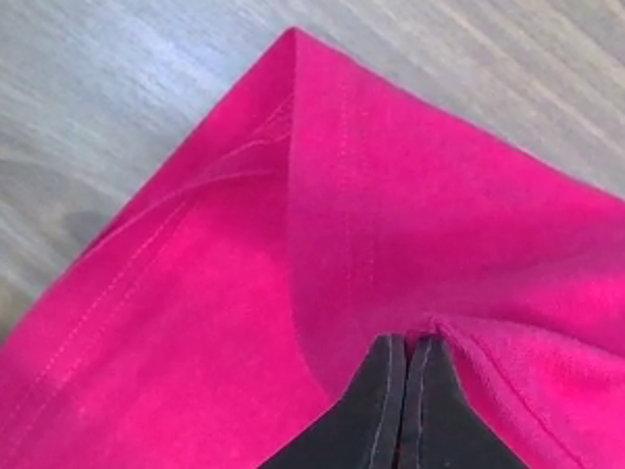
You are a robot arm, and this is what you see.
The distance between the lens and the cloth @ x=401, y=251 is 242 millimeters.
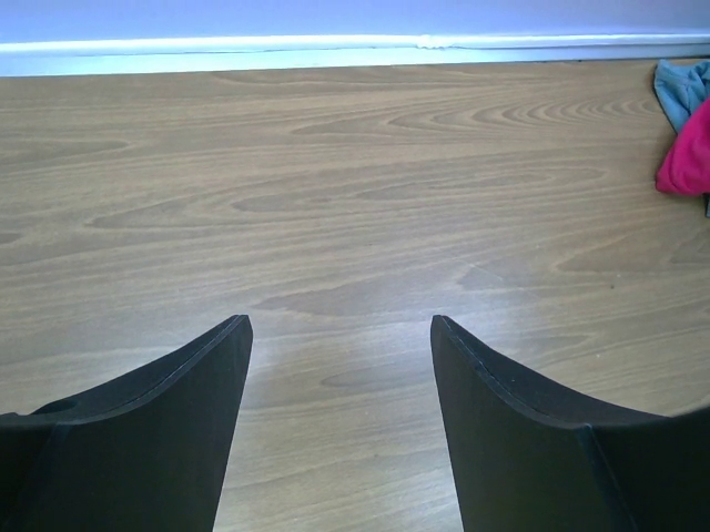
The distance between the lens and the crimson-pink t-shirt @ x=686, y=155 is 451 millimeters.
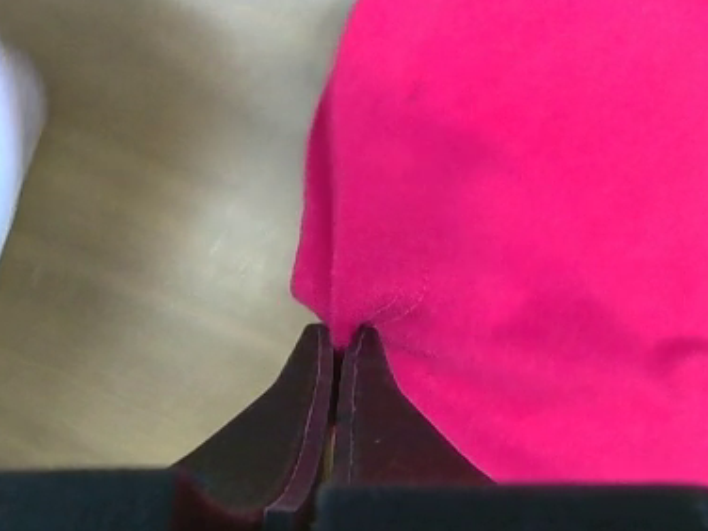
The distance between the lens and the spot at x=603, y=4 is 200 millimeters.
